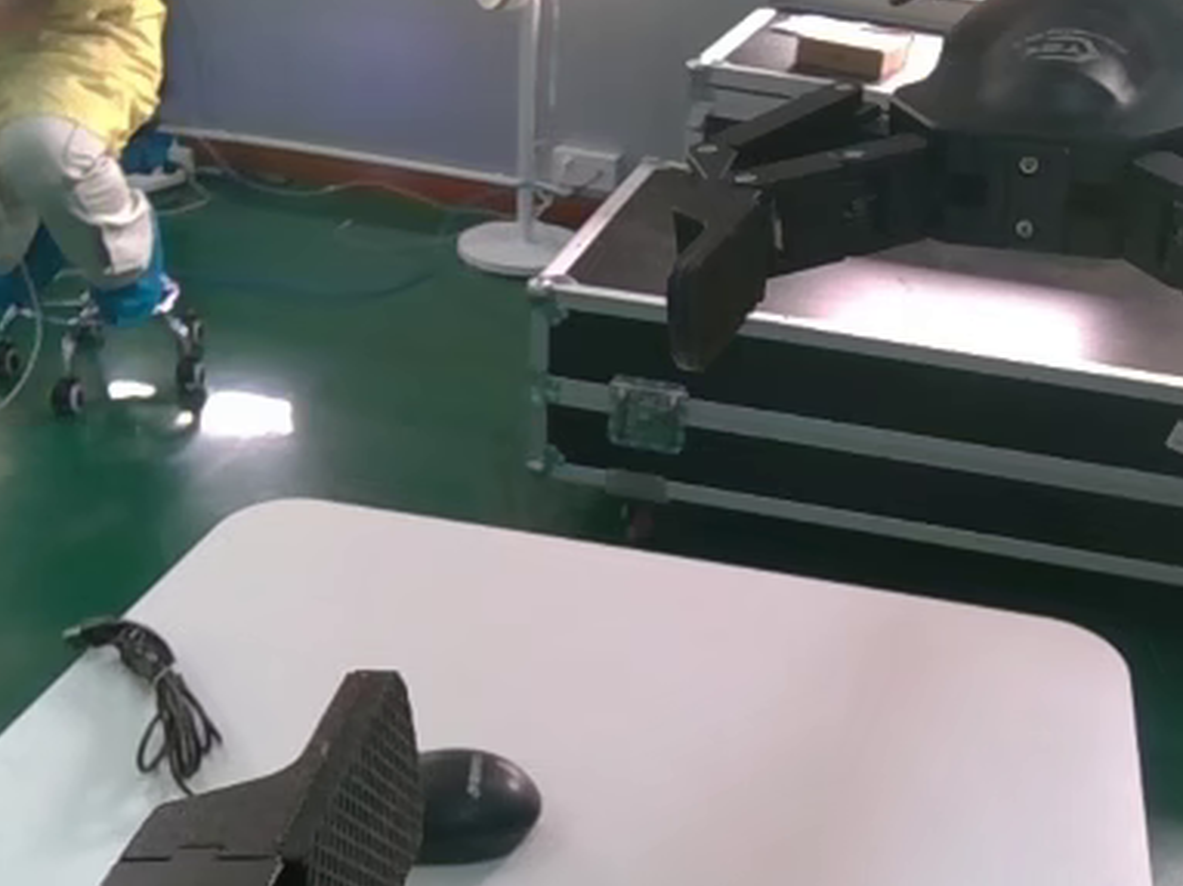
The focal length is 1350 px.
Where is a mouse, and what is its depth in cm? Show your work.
Pixel: (486, 807)
Edges: (480, 751), (480, 859)
Size in the image = 859 − 751 = 108 px
Actual size ≈ 5.0 cm
Depth = focal length × actual size ÷ size in the image = 1350 × 5.0 ÷ 108 = 62.5 cm
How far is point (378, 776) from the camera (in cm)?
14.2
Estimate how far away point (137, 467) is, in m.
2.242
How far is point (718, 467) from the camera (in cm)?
205.6
